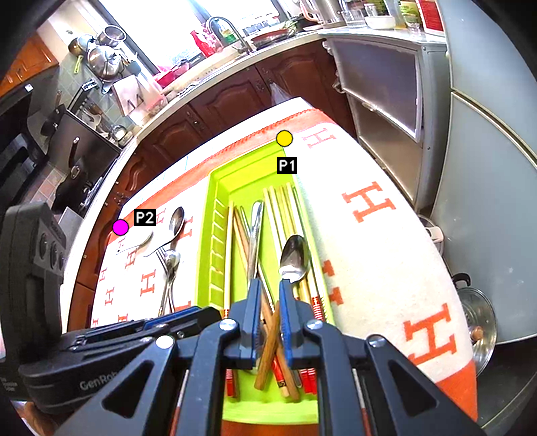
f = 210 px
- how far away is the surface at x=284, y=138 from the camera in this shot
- I'd say 330 mm.
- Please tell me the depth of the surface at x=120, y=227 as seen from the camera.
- Approximately 496 mm.
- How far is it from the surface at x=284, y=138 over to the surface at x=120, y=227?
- Roughly 520 mm.
